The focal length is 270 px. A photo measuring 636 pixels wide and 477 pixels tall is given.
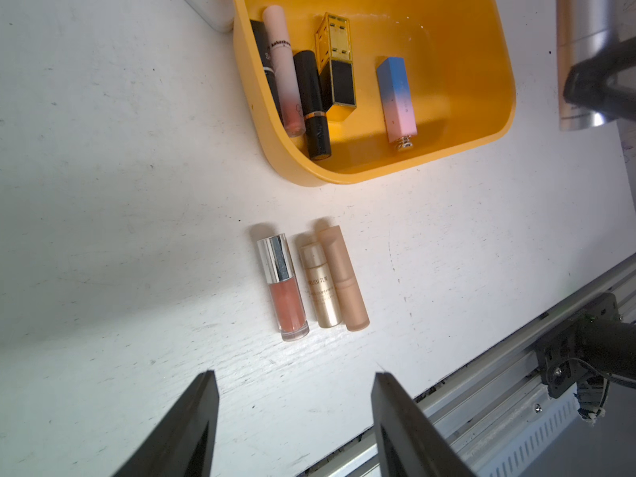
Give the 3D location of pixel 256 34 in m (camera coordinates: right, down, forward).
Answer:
(-0.046, -0.143, 0.196)

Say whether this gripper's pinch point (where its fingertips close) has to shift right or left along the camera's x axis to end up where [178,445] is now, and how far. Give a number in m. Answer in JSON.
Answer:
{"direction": "left", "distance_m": 0.030}

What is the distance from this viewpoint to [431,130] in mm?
294

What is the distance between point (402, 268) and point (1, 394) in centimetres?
29.7

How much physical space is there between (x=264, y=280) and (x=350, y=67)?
180 mm

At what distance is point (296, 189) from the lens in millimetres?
226

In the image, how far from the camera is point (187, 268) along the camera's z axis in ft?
0.613

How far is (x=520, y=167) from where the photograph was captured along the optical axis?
366mm

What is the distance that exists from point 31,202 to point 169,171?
7.8 cm

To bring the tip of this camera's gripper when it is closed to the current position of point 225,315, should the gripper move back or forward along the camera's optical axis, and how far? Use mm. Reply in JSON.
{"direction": "forward", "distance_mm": 101}

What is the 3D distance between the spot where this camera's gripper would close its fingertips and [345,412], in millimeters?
170

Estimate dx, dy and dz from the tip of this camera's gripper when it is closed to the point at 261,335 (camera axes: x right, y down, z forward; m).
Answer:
(-0.040, 0.022, 0.112)

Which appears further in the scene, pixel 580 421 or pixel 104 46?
pixel 580 421

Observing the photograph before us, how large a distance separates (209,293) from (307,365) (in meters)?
0.098

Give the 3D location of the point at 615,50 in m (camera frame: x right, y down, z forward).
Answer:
(0.143, -0.084, 0.135)

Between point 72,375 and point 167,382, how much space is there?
0.054 metres

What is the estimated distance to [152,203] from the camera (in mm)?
179

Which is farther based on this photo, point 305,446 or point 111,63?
point 305,446

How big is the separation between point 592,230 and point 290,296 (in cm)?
50.8

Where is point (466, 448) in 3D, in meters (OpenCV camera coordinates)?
(0.155, 0.206, 0.292)

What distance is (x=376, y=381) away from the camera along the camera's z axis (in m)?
0.090

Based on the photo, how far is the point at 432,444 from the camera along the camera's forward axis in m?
0.064

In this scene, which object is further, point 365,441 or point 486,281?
point 486,281

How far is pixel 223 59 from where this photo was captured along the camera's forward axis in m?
0.204

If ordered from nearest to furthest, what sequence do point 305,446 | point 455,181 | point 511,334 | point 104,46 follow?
1. point 104,46
2. point 305,446
3. point 455,181
4. point 511,334

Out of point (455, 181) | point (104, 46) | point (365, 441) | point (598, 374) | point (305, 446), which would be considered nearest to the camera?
point (104, 46)

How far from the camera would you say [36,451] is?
0.148 metres
